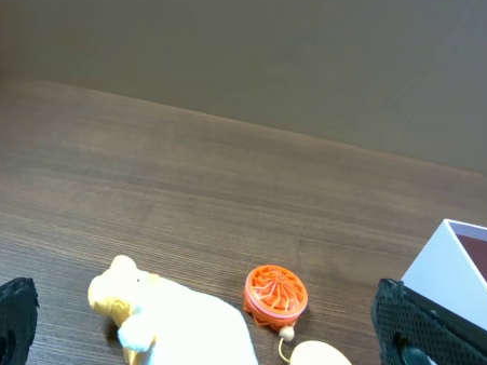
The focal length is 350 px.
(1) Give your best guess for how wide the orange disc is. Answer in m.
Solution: 0.051 meters
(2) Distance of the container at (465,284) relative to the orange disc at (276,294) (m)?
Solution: 0.136 meters
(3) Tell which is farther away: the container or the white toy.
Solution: the container
